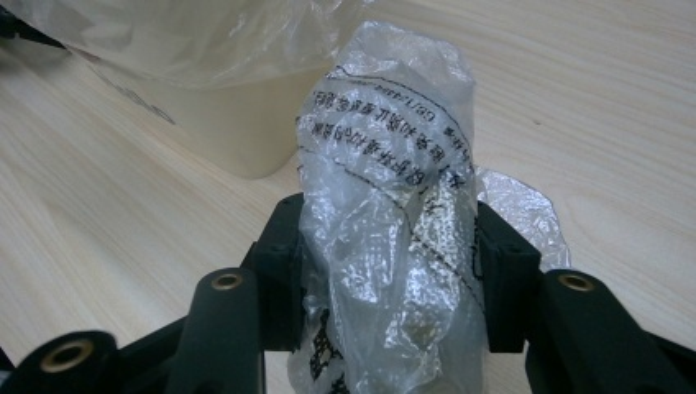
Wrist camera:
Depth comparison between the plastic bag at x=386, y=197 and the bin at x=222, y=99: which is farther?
bin

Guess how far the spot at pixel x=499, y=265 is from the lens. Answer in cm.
7.2

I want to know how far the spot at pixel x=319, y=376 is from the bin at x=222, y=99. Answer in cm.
13.4

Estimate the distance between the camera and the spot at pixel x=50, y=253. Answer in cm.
22.5

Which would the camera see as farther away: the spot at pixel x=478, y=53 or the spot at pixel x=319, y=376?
spot at pixel x=478, y=53

